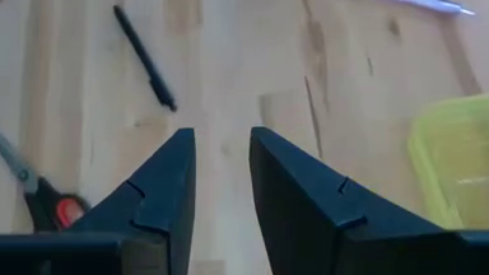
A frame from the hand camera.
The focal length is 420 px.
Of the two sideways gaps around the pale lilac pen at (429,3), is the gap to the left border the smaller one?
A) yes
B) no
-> B
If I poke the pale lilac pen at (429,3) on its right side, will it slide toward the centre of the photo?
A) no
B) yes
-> B
